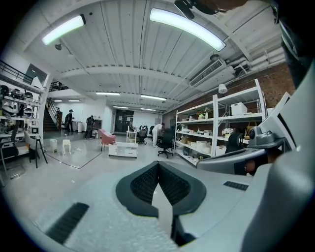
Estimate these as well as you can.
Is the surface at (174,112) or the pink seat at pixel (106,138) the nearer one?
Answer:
the pink seat at pixel (106,138)
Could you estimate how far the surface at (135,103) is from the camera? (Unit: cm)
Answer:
570.7 centimetres
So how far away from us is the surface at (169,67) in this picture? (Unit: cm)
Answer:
190.4 centimetres
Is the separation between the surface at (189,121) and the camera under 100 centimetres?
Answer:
no
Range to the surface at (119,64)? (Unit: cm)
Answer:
175.1 centimetres
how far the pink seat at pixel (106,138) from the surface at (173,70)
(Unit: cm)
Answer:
339.4 centimetres
